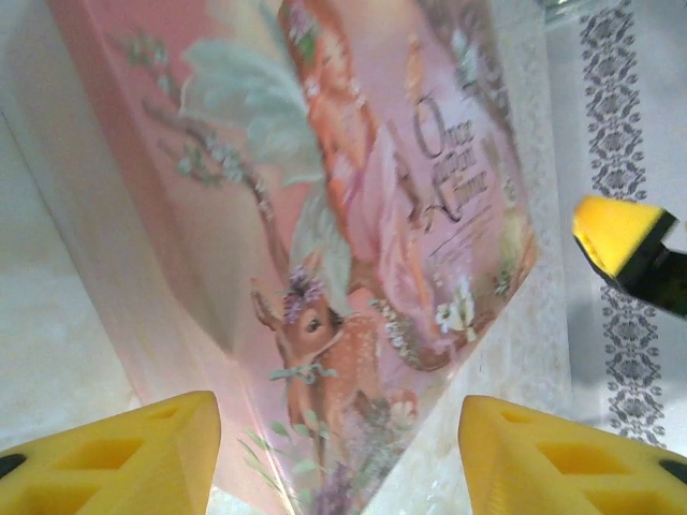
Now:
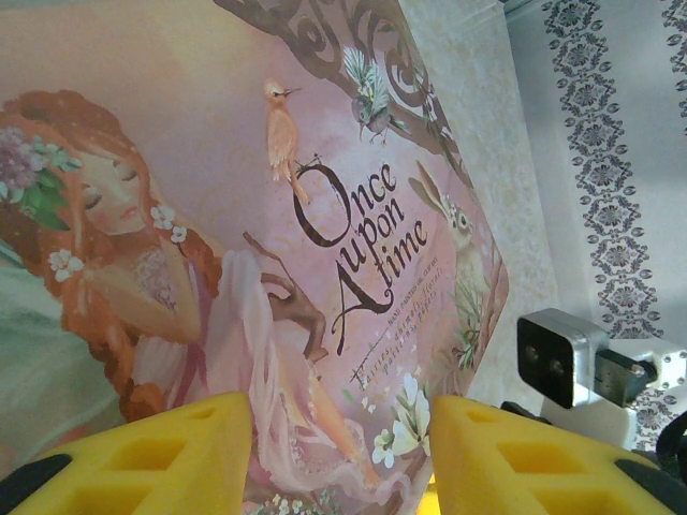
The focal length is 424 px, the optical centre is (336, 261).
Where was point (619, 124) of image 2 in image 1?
[639, 133]
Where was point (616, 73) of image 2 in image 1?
[642, 85]
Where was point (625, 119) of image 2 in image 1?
[645, 129]
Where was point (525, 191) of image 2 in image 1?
[546, 182]
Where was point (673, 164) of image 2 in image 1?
[685, 173]
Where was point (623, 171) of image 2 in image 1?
[638, 176]
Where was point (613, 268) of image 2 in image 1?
hidden
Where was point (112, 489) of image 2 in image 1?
on the gripper
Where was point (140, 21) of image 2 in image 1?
out of view
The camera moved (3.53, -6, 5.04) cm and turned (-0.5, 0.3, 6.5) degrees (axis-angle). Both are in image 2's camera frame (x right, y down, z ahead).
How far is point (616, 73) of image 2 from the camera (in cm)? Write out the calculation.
Match in image 1: (642, 85)
Lens distortion: small
Without the rotation = (642, 85) rotated by (0.5, -0.3, -6.5) degrees = (618, 48)
Parallax in y = 48 - 73 = -25 px
Pixels from centre = 48 - 261 = -213 px
Depth = (focal length × move down - pixels from centre × move ahead) / parallax = (424 × (-6) - (-213) × 5.04) / (-25) = (-2544 - (-1073.52)) / (-25) = -1470.48 / (-25) = 58.8 cm
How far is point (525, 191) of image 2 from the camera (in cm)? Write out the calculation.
Match in image 1: (546, 182)
Lens distortion: small
Without the rotation = (546, 182) rotated by (0.5, -0.3, -6.5) degrees = (533, 155)
Parallax in y = 155 - 191 = -36 px
Pixels from centre = 155 - 261 = -106 px
Depth = (focal length × move down - pixels from centre × move ahead) / parallax = (424 × (-6) - (-106) × 5.04) / (-36) = (-2544 - (-534.24)) / (-36) = -2009.76 / (-36) = 55.8 cm
